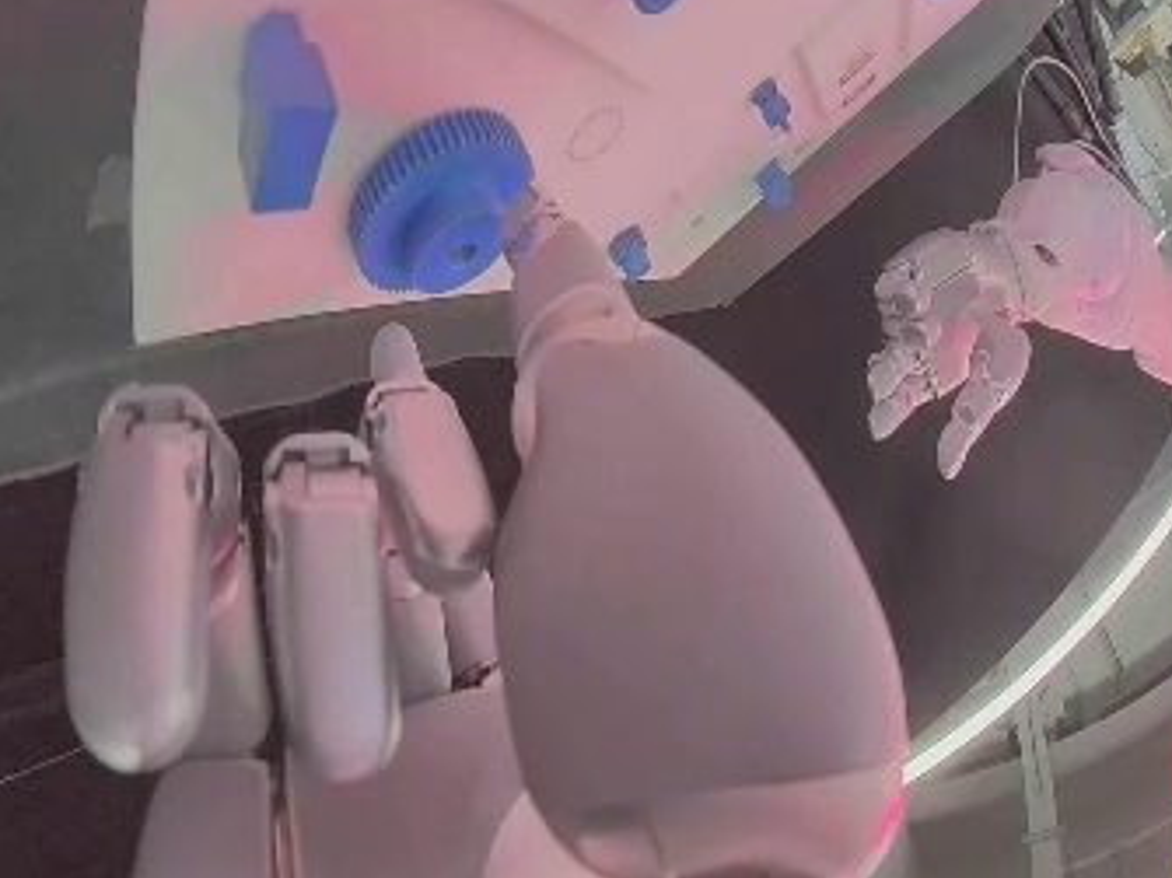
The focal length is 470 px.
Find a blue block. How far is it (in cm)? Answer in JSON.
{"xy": [281, 110], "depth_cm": 6.3}
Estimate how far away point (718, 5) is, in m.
0.118
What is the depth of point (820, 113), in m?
0.244
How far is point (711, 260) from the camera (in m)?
0.433
